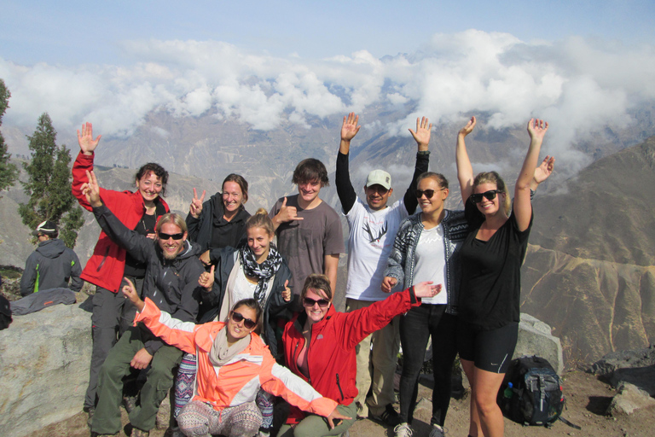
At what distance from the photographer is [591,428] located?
20.4 ft

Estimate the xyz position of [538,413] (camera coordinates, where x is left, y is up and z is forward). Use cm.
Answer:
(-329, -304, 593)

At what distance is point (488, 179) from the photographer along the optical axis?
4453mm

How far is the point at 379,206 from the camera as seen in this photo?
18.8ft

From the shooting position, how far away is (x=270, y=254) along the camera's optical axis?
5082 mm

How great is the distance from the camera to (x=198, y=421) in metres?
4.41

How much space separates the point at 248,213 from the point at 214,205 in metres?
0.55

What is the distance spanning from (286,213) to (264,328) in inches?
63.0

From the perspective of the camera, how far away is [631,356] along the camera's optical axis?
8.69 m

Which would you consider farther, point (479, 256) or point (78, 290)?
point (78, 290)

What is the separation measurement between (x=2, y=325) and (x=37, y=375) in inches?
32.5

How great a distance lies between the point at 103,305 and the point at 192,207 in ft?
6.11

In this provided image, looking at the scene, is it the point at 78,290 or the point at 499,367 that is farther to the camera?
the point at 78,290

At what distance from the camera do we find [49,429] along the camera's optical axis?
512cm

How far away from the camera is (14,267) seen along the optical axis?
2944 centimetres

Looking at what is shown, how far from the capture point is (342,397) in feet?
15.3

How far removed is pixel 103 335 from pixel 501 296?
5.30 metres

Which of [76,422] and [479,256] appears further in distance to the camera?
[76,422]

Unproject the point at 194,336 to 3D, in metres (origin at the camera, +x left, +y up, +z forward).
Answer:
(1.71, -1.51, 4.87)

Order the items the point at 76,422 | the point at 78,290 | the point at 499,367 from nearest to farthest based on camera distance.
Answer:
the point at 499,367 < the point at 76,422 < the point at 78,290

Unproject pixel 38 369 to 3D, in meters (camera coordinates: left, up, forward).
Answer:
(3.92, -2.05, 5.17)

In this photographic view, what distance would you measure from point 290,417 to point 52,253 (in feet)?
24.6

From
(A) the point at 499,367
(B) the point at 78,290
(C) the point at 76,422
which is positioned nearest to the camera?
(A) the point at 499,367
